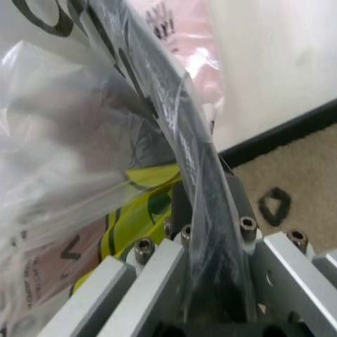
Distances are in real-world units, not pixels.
From the spot at pixel x=328, y=123, how far is the spot at pixel x=323, y=40? Answer in a sentence.
=> My estimate is 0.159 metres.
Estimate the camera's range to the spot at pixel x=272, y=278. Answer in a sentence.
=> I'd estimate 0.077 metres.
Under 0.9 metres from the camera, the spot at pixel x=279, y=67? (yes/no)
=> yes
Let me know the depth of the spot at pixel x=208, y=241. Answer in a sentence.
=> The camera is 0.087 metres from the spot at pixel x=208, y=241.
Which is farther away in this picture, the spot at pixel x=323, y=40 or the spot at pixel x=328, y=123? Tell me briefly.
=> The spot at pixel x=328, y=123, by depth.
